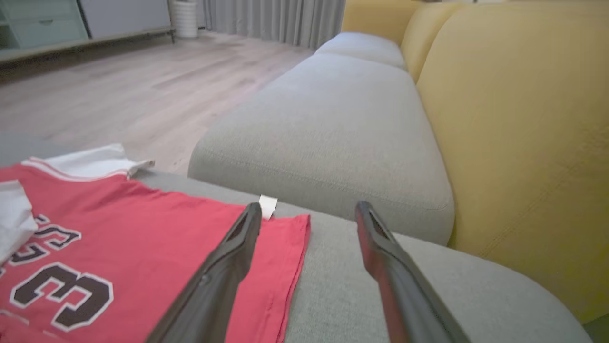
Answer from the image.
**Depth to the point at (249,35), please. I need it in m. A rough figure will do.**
3.22 metres or so.

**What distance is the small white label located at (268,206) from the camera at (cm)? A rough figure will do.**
Approximately 32 centimetres.

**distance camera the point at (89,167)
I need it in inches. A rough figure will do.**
Roughly 13 inches.

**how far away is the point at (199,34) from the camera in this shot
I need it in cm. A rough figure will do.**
Maybe 300 centimetres.

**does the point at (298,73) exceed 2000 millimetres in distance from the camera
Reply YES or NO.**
NO

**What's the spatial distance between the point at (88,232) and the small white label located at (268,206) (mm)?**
I'd say 195 millimetres.

